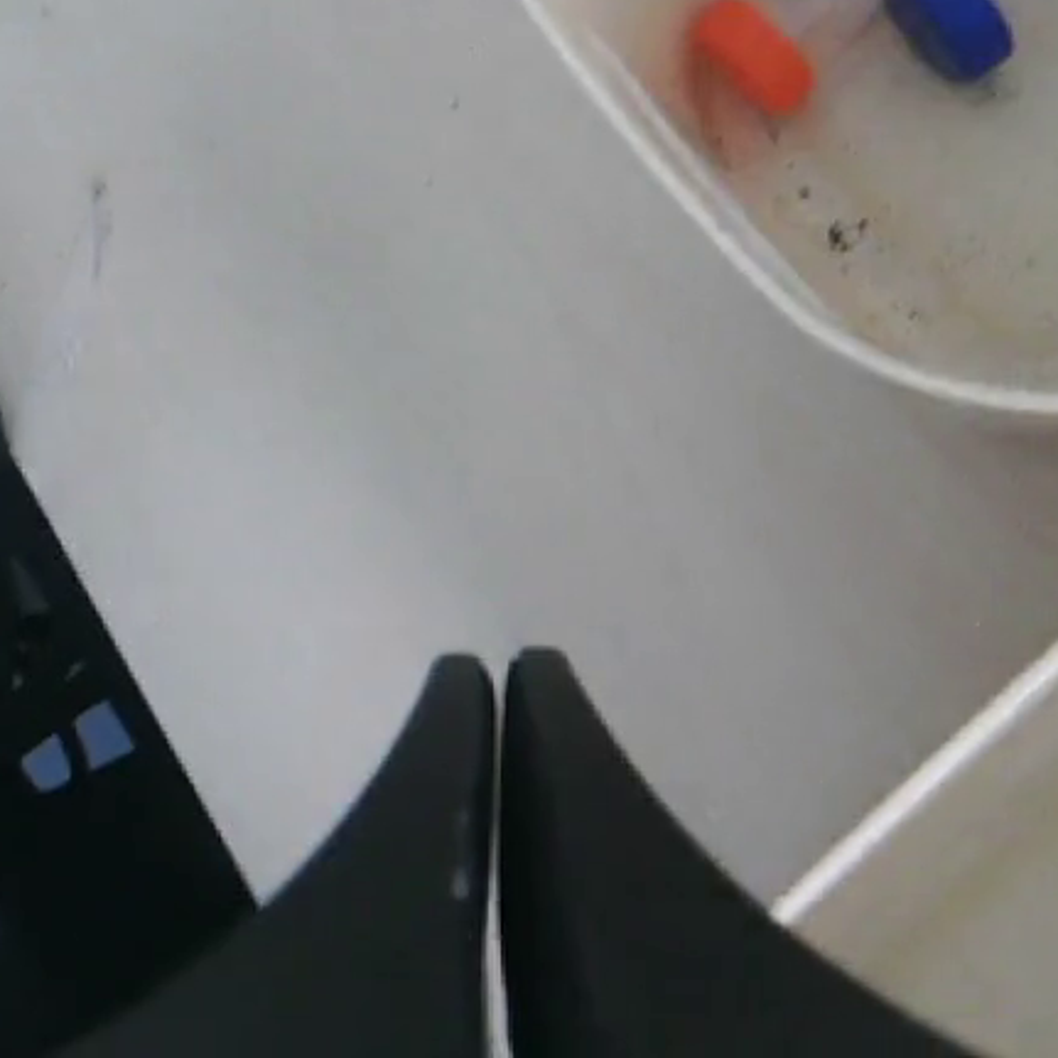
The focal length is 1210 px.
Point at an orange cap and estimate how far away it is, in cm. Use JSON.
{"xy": [735, 33], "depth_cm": 31.6}
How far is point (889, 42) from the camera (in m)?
0.32
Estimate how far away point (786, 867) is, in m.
0.30
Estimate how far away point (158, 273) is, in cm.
40.5
